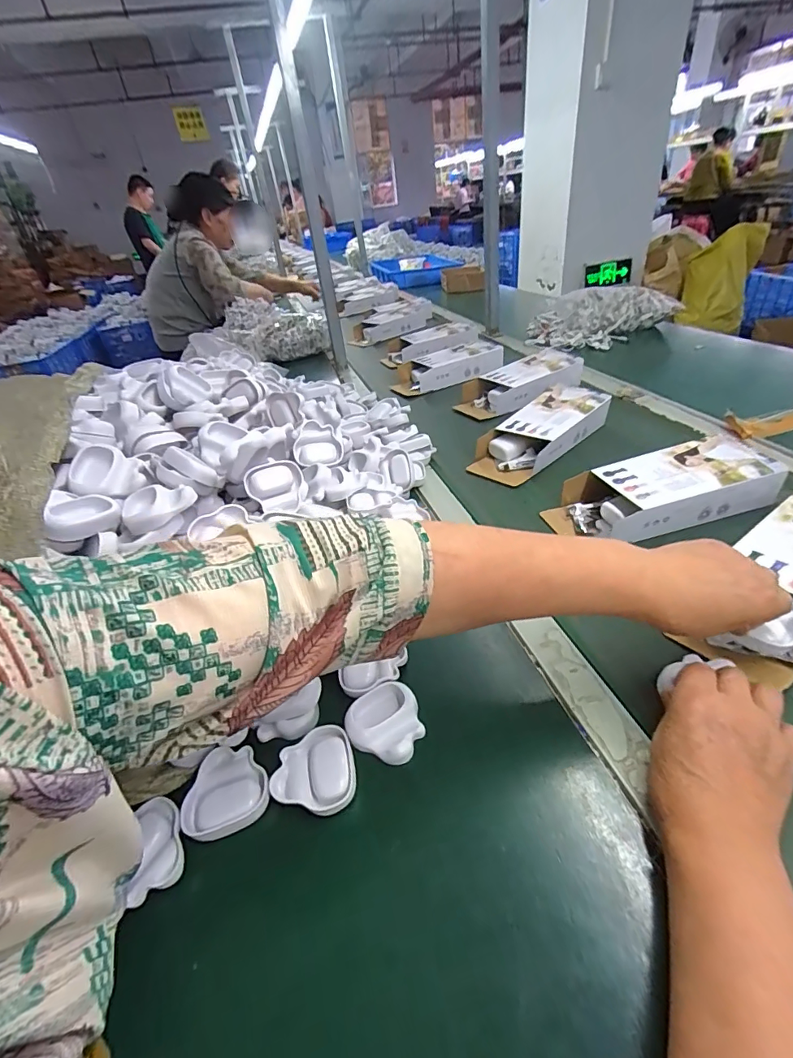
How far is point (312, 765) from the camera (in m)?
0.35
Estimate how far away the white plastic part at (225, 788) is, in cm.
35.6
